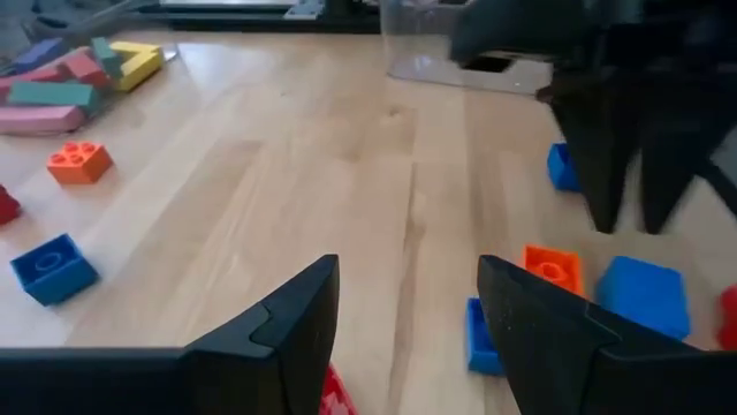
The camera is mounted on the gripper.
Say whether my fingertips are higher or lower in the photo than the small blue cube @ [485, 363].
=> The fingertips are higher in the photo.
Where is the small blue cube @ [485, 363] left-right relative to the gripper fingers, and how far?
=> The left-right offset of the small blue cube @ [485, 363] with respect to the end effector is 4.6 centimeters to the right.
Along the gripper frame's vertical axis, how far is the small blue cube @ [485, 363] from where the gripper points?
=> The up/down offset of the small blue cube @ [485, 363] from the tool axis, in gripper coordinates, is 7.9 centimeters down.
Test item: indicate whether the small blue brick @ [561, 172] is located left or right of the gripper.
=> From the hand's current position, the small blue brick @ [561, 172] is to the right.
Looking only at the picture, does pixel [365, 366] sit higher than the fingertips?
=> No.
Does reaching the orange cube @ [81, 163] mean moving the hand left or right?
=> Compared with the jaws, the orange cube @ [81, 163] is off to the left.
